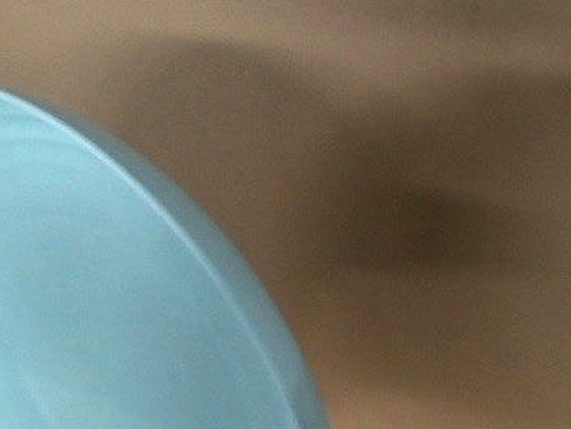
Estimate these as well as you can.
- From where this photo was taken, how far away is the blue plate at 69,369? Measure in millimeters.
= 190
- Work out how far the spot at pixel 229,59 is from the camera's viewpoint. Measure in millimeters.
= 284
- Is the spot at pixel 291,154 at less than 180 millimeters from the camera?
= No.
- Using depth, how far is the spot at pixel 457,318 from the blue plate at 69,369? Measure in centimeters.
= 16.5
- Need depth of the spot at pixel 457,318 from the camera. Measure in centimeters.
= 27.8
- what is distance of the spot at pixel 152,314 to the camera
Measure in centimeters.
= 17.0
